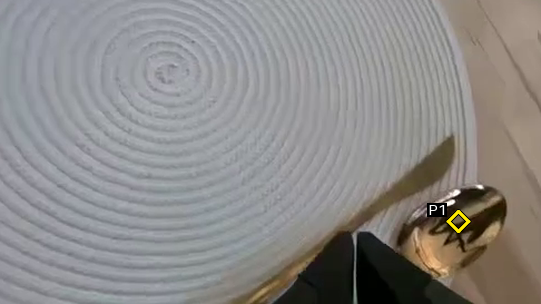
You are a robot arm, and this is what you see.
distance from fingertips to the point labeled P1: 106 mm
